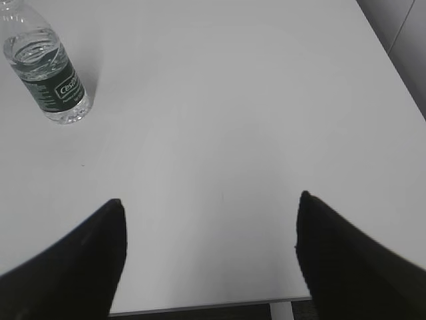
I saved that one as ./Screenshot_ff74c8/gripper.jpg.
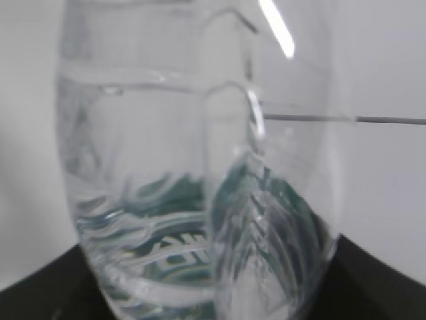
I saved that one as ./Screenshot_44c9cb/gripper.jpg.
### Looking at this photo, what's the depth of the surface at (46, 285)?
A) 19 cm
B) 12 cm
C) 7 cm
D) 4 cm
C

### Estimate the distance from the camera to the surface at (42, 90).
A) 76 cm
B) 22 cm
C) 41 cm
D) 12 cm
B

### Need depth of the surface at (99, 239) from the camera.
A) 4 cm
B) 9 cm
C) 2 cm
B

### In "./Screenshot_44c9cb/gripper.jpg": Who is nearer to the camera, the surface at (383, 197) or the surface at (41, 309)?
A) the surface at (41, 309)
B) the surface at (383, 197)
A

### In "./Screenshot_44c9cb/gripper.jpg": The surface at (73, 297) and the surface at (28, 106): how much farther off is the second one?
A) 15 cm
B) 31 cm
A

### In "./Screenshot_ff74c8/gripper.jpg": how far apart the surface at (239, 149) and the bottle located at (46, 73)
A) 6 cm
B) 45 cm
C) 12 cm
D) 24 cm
D

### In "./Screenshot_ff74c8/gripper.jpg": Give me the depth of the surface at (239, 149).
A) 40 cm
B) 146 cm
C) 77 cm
A

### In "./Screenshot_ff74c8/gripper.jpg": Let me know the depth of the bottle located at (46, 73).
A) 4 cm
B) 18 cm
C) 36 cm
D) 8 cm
C

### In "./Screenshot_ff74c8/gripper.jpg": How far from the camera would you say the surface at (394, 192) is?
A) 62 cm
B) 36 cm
B

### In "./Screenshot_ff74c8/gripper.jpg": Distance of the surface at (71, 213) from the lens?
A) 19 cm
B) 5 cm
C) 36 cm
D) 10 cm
C

